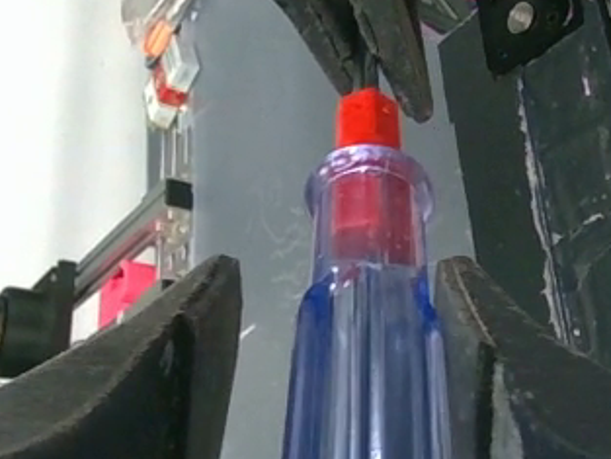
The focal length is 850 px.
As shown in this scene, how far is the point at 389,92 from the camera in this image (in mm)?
213

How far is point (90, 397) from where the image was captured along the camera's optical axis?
0.281ft

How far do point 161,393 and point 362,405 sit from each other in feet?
0.107

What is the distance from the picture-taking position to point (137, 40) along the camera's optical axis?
101.3 centimetres

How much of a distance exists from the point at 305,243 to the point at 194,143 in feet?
0.911

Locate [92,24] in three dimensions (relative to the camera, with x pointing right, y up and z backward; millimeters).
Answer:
(-655, 637, -2644)

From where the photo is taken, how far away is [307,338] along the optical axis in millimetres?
127

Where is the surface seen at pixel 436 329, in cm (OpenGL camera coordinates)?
(2.0, -1.5, -12.7)

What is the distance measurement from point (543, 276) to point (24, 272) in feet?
6.596

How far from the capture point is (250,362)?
0.708 meters

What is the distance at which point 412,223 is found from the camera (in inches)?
5.61

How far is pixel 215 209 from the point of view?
820 mm

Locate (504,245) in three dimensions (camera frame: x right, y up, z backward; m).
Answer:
(0.113, -0.009, -0.475)

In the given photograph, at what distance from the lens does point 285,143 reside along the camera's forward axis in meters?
0.728

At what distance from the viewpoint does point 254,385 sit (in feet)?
2.271

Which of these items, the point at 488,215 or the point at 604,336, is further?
the point at 488,215

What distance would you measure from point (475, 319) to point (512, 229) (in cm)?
37.7

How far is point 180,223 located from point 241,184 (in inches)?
4.56

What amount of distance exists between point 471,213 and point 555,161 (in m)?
0.066
